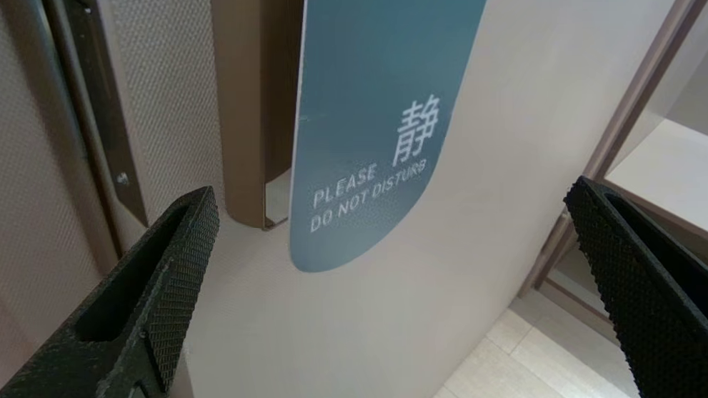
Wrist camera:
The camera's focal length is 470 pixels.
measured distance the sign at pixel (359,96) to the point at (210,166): 7cm.
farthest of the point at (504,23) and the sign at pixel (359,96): The point at (504,23).
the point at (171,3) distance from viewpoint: 14cm.
